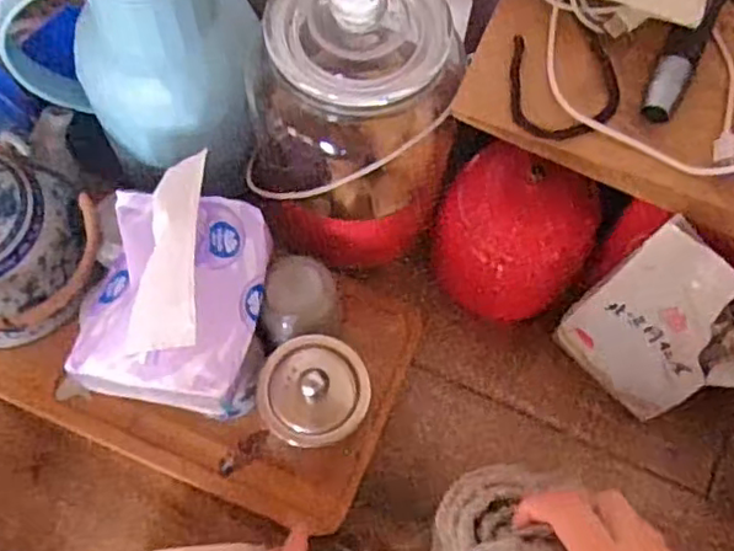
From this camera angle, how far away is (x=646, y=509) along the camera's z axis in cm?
57.9

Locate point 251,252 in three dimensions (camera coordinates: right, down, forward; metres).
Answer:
(-0.076, -0.015, 0.496)

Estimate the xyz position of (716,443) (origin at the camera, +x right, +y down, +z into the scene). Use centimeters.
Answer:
(27.3, 13.1, 58.6)

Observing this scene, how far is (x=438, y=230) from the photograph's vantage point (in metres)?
0.601

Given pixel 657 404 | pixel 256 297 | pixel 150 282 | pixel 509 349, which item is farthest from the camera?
pixel 509 349

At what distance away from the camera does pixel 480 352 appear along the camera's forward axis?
61.6cm

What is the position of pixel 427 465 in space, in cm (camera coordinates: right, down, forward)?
(4.7, 14.7, 58.1)

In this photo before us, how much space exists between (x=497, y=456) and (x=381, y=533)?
106 mm

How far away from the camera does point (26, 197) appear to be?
53.6 centimetres

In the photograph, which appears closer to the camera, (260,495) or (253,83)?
(253,83)

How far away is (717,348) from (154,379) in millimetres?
375

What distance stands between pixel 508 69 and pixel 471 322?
0.229 m

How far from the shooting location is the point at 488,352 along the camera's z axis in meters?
0.616

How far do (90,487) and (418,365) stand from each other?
26.9 cm

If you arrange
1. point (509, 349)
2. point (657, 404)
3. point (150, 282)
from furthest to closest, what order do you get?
point (509, 349) > point (657, 404) > point (150, 282)

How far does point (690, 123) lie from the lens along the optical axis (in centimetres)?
46.2

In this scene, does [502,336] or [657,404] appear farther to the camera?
[502,336]

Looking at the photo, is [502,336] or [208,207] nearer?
[208,207]

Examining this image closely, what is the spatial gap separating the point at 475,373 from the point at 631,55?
10.75 inches

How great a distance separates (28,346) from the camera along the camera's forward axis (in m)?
0.590

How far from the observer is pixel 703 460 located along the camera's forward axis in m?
0.583

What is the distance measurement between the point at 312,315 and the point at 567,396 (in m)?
0.221

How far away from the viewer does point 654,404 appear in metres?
0.545
